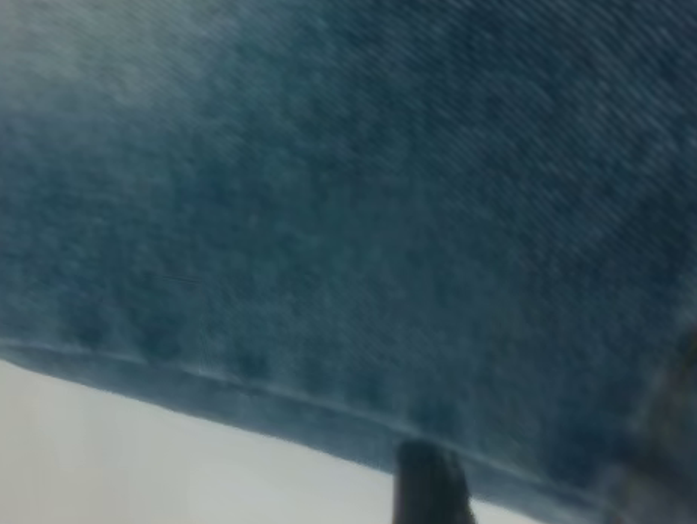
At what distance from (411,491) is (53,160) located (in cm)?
7.3

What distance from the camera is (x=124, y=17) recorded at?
0.119 metres

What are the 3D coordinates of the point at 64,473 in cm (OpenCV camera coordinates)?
(-6.2, 4.6, 19.7)

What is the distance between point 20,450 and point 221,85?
0.117m

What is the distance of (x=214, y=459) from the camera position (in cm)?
17.6

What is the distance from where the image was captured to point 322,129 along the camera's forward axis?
11.7 cm

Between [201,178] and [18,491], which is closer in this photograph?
[201,178]

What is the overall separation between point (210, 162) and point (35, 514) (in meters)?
0.123

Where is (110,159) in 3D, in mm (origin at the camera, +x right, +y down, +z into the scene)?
(-35, -15, 133)

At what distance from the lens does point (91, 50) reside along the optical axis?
4.88 inches

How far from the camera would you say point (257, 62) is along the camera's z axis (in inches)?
4.55

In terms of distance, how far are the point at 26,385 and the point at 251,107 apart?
98 millimetres

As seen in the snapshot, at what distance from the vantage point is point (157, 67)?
0.121 m

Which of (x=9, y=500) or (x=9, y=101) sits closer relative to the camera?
(x=9, y=101)

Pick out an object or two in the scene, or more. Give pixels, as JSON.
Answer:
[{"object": "leg", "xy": [341, 160]}]

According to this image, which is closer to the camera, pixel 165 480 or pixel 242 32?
pixel 242 32

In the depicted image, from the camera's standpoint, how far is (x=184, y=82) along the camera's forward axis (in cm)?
12.1

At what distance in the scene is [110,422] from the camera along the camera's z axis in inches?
7.16
